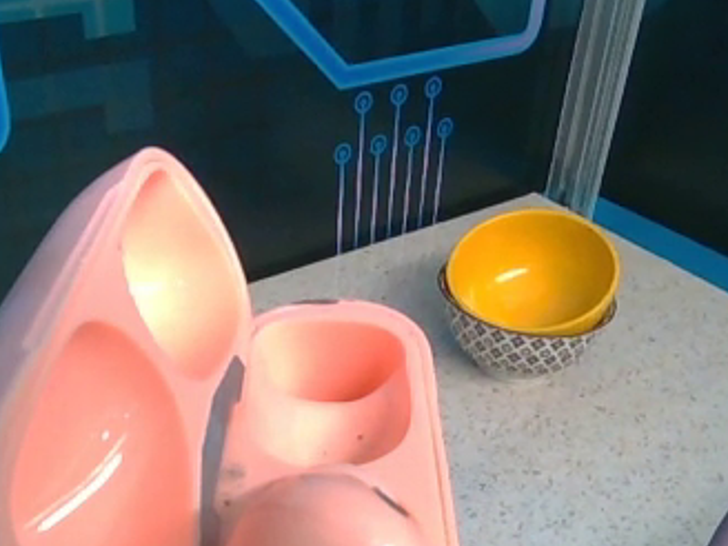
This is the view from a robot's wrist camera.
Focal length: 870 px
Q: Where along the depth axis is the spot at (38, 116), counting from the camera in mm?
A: about 537 millimeters
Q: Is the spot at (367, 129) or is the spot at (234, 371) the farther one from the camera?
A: the spot at (367, 129)
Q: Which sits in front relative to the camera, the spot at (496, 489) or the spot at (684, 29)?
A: the spot at (496, 489)
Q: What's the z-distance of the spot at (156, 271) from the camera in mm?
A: about 82 millimeters
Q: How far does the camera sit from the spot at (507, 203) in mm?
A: about 855 millimeters
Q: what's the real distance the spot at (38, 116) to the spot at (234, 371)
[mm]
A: about 505 millimeters
